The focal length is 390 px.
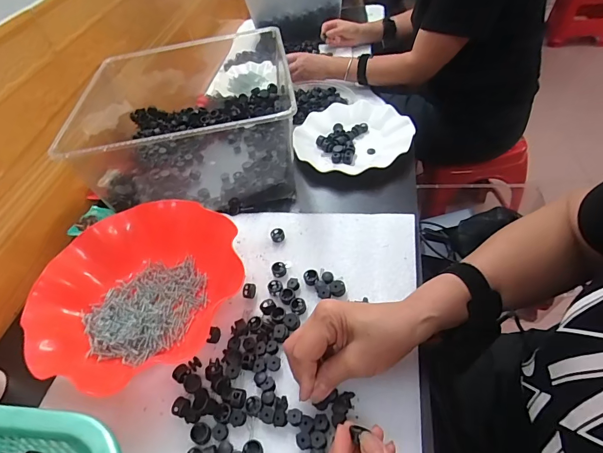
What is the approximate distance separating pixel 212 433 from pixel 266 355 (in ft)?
0.271

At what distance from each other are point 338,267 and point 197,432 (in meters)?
0.221

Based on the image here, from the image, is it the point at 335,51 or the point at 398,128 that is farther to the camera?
the point at 335,51

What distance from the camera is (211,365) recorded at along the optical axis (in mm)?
383

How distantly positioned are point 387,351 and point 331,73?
29.77 inches

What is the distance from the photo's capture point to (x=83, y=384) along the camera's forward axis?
33.9 cm

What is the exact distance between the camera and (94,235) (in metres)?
0.471

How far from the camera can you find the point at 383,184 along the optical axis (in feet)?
1.830

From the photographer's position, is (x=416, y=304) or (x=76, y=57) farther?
(x=76, y=57)

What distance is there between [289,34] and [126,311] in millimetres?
978

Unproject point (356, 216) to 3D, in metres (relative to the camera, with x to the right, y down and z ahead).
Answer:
(0.071, -0.012, 0.501)

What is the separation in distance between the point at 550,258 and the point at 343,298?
0.203 m

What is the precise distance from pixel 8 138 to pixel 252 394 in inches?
17.46

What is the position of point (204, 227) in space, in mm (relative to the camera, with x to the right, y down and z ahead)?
(-118, 1, 470)

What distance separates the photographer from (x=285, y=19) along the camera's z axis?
109.0 cm

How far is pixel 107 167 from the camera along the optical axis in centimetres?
66.0

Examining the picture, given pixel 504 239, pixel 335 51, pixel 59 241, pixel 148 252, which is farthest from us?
pixel 335 51

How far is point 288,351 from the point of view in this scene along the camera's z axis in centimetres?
34.8

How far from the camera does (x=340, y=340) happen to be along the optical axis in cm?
32.7

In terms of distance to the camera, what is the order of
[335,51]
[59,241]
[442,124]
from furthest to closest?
[335,51]
[442,124]
[59,241]

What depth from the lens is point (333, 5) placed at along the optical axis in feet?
3.592

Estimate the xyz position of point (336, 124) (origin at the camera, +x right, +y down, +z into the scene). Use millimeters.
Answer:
(59, -170, 647)

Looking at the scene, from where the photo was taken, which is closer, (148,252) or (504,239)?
(504,239)
